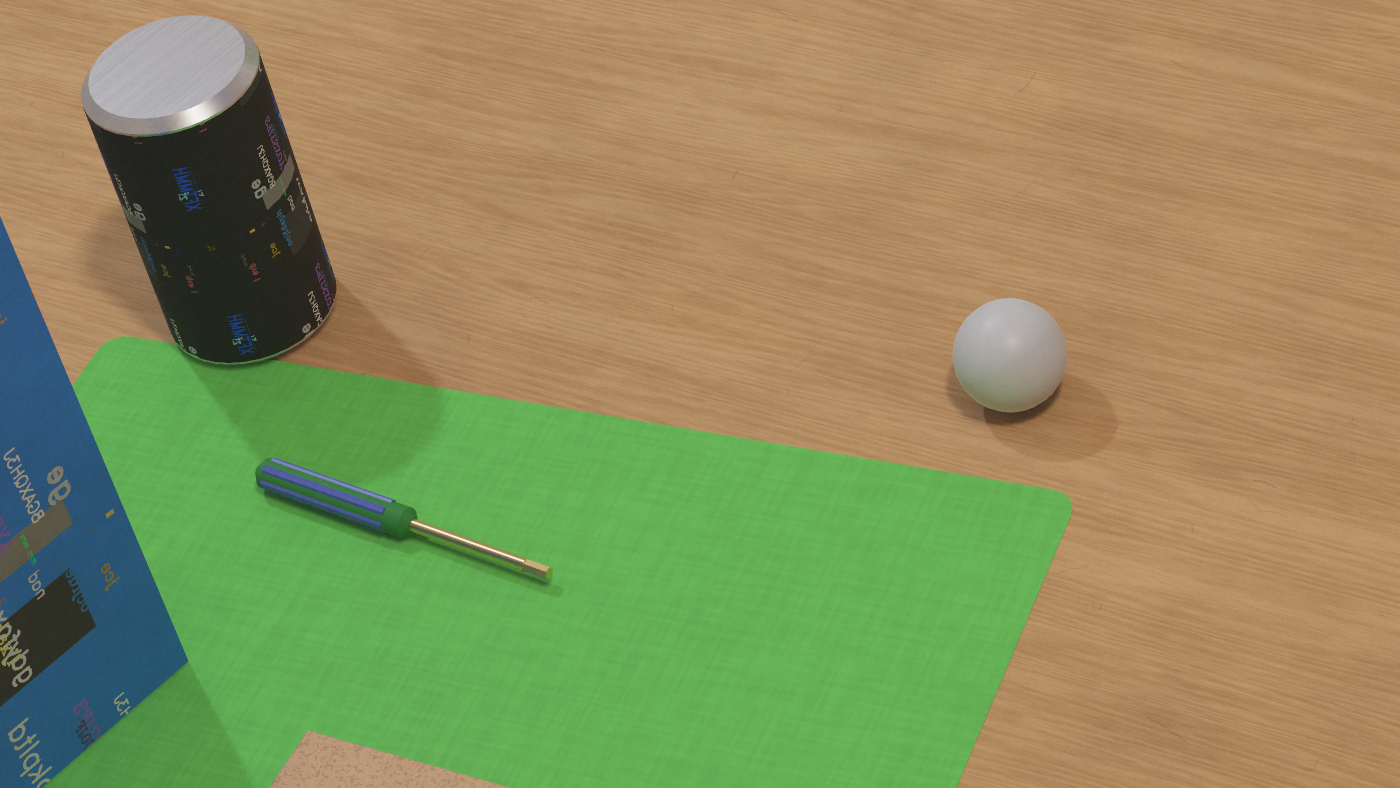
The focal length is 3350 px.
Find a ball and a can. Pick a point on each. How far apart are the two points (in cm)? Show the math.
Ball: pixel (1009, 355), depth: about 114.9 cm
Can: pixel (210, 188), depth: about 120.1 cm
Offset across the image: about 28.8 cm
Depth offset = 120.1 - 114.9 = 5.2 cm
Distance = sqrt(offset across the image^2 + depth offset^2) = sqrt(28.8^2 + 5.2^2) = 29.3 cm
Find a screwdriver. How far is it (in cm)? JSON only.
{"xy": [373, 511], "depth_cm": 118.0}
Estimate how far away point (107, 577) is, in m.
1.112
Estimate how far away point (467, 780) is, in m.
0.999
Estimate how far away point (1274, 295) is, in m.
1.196
